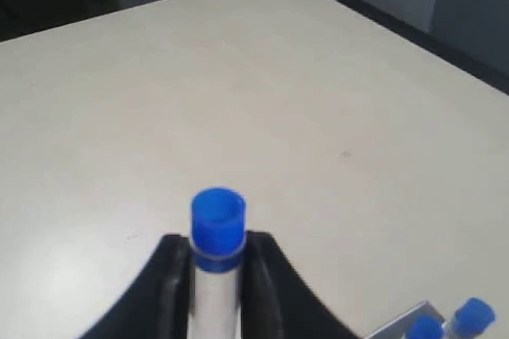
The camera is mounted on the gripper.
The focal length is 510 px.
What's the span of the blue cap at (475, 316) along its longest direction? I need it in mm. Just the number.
18
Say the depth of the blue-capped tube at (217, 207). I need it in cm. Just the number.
10.5
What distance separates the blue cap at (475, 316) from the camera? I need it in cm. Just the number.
21.3
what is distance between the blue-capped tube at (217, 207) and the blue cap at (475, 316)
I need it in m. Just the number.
0.163
